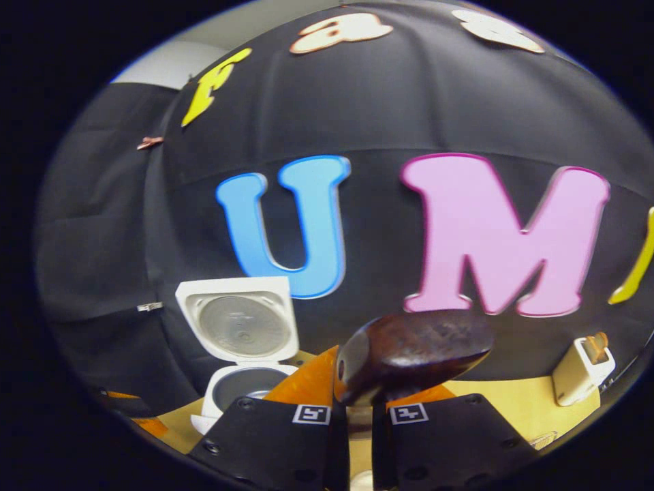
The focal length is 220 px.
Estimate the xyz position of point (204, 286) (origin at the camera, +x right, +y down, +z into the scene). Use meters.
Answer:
(-0.225, 0.082, 0.350)

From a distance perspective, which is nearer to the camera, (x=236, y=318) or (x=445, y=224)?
(x=445, y=224)

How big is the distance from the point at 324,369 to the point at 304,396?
0.088 feet

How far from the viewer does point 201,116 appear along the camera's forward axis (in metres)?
0.362

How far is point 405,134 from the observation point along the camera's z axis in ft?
0.869

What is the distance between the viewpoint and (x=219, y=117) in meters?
0.364

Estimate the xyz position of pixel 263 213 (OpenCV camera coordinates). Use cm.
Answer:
(-12.5, -7.2, 41.9)

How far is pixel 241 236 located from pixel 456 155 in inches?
17.24

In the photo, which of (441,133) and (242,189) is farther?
(242,189)

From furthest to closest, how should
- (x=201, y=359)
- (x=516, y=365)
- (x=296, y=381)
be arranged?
(x=201, y=359) → (x=516, y=365) → (x=296, y=381)

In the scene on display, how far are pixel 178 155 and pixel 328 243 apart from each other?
0.448 meters

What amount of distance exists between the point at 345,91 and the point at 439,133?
17.6 centimetres

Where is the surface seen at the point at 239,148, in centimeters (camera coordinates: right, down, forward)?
(-18.8, -22.9, 39.5)

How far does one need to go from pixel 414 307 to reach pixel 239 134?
0.517 m

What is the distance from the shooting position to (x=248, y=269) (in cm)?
48.6

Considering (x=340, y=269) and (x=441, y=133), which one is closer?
(x=441, y=133)

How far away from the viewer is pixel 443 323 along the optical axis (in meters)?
0.057

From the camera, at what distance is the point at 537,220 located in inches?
7.98

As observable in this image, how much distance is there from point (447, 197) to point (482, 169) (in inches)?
2.77

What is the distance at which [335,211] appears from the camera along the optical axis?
0.348 m

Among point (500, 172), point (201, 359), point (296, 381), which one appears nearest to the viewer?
point (296, 381)

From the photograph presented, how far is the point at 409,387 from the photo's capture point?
56 mm

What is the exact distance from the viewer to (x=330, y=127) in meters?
0.314
